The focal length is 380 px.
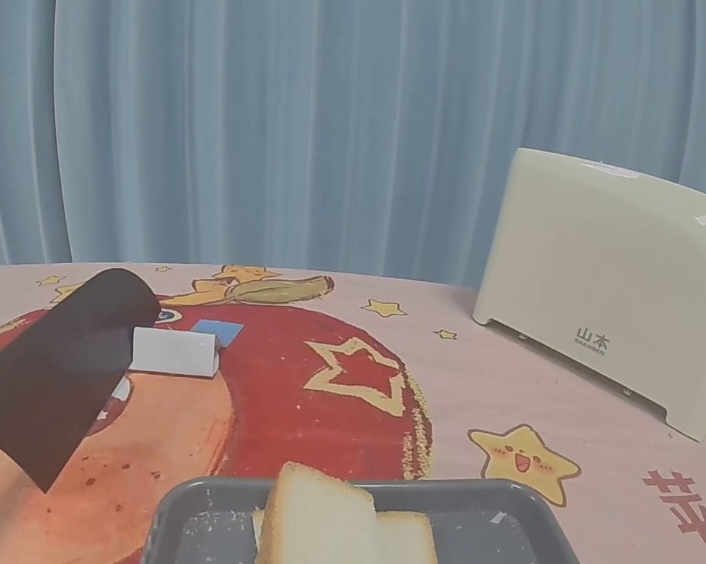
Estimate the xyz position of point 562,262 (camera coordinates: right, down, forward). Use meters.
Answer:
(0.163, -0.021, 0.288)

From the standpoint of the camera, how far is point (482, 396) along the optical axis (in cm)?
23.1

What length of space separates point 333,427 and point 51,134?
1091mm

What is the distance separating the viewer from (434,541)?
12.1cm

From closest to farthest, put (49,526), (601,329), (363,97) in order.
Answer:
(49,526), (601,329), (363,97)

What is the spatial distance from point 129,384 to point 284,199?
2.436ft

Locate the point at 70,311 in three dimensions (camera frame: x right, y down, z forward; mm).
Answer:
(-133, 7, 150)

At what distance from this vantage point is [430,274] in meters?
0.967

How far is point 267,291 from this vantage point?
369mm

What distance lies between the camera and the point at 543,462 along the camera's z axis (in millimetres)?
177

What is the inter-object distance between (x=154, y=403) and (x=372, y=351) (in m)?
0.154

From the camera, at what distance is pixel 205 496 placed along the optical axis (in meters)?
0.118

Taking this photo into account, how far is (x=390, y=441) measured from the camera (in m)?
0.180

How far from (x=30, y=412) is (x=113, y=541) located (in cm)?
6.4

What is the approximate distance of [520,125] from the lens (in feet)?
2.874

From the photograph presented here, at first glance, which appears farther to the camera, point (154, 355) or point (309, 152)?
point (309, 152)

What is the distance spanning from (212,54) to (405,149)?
476 mm

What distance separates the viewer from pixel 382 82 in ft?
2.697

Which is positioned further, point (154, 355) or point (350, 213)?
point (350, 213)

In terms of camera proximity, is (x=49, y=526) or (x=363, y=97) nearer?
(x=49, y=526)

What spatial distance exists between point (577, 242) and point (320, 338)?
0.209 meters

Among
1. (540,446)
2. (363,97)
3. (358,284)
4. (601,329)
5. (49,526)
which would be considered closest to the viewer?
(49,526)

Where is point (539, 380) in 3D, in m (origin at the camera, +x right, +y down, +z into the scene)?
(0.139, 0.066, 0.263)
